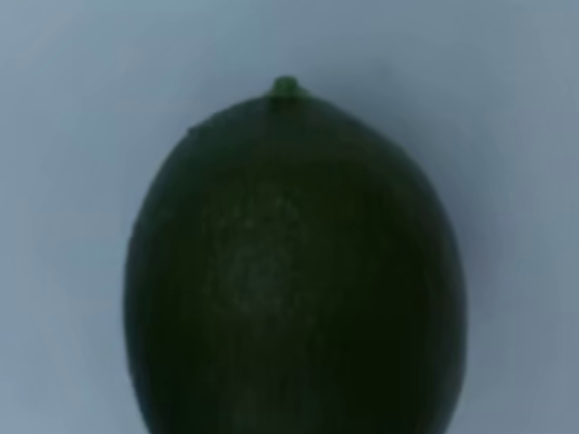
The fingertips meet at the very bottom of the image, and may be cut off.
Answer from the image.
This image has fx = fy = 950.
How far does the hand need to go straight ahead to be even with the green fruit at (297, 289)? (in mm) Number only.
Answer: 21
